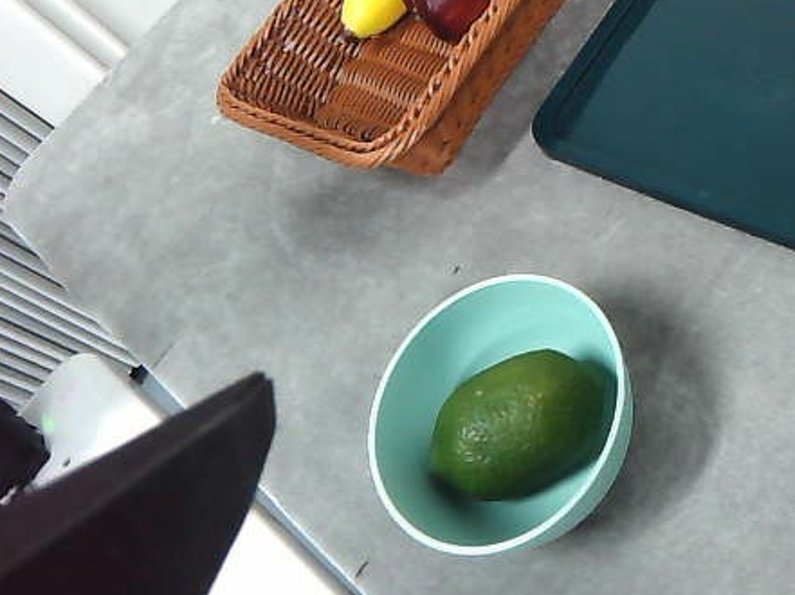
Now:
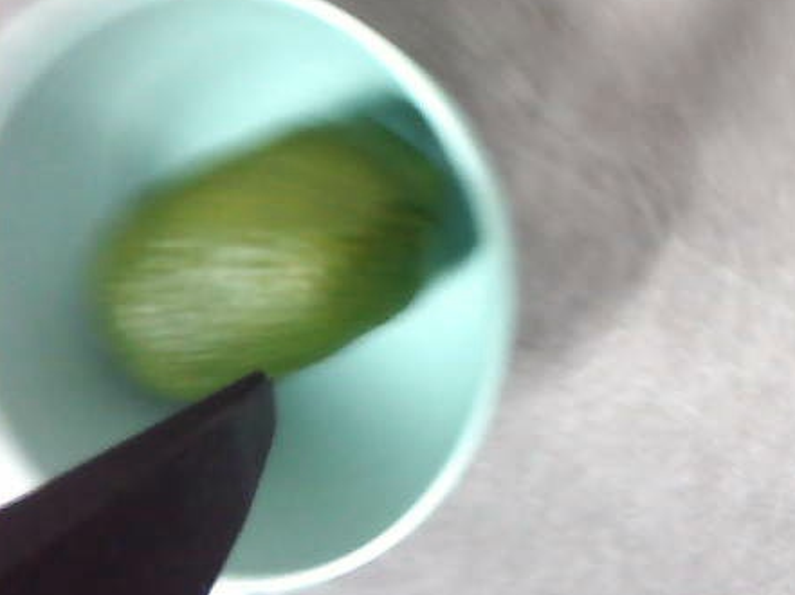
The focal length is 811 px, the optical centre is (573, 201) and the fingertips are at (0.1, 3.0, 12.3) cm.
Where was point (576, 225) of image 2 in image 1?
[670, 432]
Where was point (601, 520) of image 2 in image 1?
out of view
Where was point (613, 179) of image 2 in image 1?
[691, 407]
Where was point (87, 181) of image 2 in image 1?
[443, 385]
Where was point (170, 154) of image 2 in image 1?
[480, 367]
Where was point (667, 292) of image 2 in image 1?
[720, 471]
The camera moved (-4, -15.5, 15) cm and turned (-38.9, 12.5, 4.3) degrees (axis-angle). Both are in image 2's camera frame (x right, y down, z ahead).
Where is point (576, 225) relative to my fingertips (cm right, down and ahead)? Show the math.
Same point in image 1: (670, 432)
Lens distortion: small
With the camera's turn undone = (670, 432) rotated by (38.9, -12.5, -4.3) degrees = (481, -146)
Parallax in y = -146 - 225 = -371 px
Pixels from centre = -146 - 201 = -347 px
Depth = (focal length * move down - pixels from centre * move ahead) / parallax = (811 * (-15.5) - (-347) * 15) / (-371) = (-12570.5 - (-5205)) / (-371) = -7365.5 / (-371) = 19.9 cm
Right of the camera = (x - centre x) * depth / focal length = (576 - 573) * 19.9 / 811 = 0.1 cm
Down from the camera = (y - centre y) * depth / focal length = (225 - 201) * 19.9 / 811 = 0.6 cm
From the fingertips = (right, down, depth) - fingertips = (0.1, 0.6, 19.9) - (0.1, 3.0, 12.3) = (0.0, -2.4, 7.6) cm
If I closed now, would that point be between the fingertips? no
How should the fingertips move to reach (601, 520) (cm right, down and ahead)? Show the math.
Same point in image 1: out of view, so can't triangulate
Estimated depth: about 20.6 cm
Right of the camera = (x - centre x) * depth / focal length = (601 - 573) * 20.6 / 811 = 0.7 cm
Down from the camera = (y - centre y) * depth / focal length = (520 - 201) * 20.6 / 811 = 8.1 cm
From the fingertips = (right, down, depth) - fingertips = (0.7, 8.1, 20.6) - (0.1, 3.0, 12.3) = (0.6, 5.1, 8.3) cm
If I closed now, would that point be between the fingertips? no
